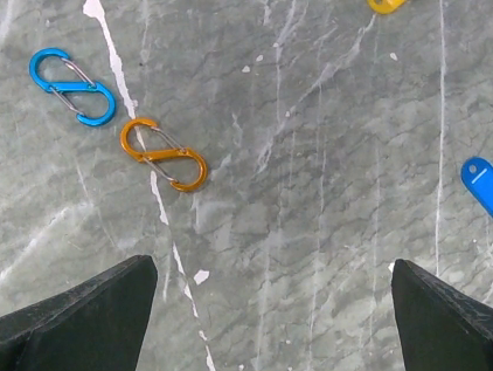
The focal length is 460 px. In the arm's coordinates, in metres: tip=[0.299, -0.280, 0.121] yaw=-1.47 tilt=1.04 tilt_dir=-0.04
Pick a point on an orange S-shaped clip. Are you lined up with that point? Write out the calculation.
Orange S-shaped clip: pixel (176, 151)
Going straight down, the gripper lands at: (253, 276)
Gap right in the image ≈ -0.043 m
Gap up in the image ≈ 0.068 m
Image right, in the arm's axes = (cos(yaw), sin(yaw)) = (cos(-1.47), sin(-1.47)) = (0.101, -0.995)
Image up, in the arm's axes = (-sin(yaw), cos(yaw)) = (0.995, 0.101)
Move = gap right * image right + gap up * image up = -0.043 * (0.101, -0.995) + 0.068 * (0.995, 0.101) = (0.063, 0.050) m
Target = tip + move = (0.299, -0.280) + (0.063, 0.050) = (0.362, -0.230) m
Length of the move = sqrt(0.063^2 + 0.050^2) = 0.080 m
Lined up (within 0.02 m)? 0.080 >= 0.02, so no
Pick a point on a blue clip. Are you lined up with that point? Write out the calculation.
Blue clip: pixel (88, 87)
Going straight down, the gripper lands at: (253, 276)
Gap right in the image ≈ -0.091 m
Gap up in the image ≈ 0.101 m
Image right, in the arm's axes = (cos(yaw), sin(yaw)) = (cos(-1.47), sin(-1.47)) = (0.101, -0.995)
Image up, in the arm's axes = (-sin(yaw), cos(yaw)) = (0.995, 0.101)
Move = gap right * image right + gap up * image up = -0.091 * (0.101, -0.995) + 0.101 * (0.995, 0.101) = (0.091, 0.101) m
Target = tip + move = (0.299, -0.280) + (0.091, 0.101) = (0.390, -0.179) m
Length of the move = sqrt(0.091^2 + 0.101^2) = 0.136 m
Lined up (within 0.02 m)? 0.136 >= 0.02, so no
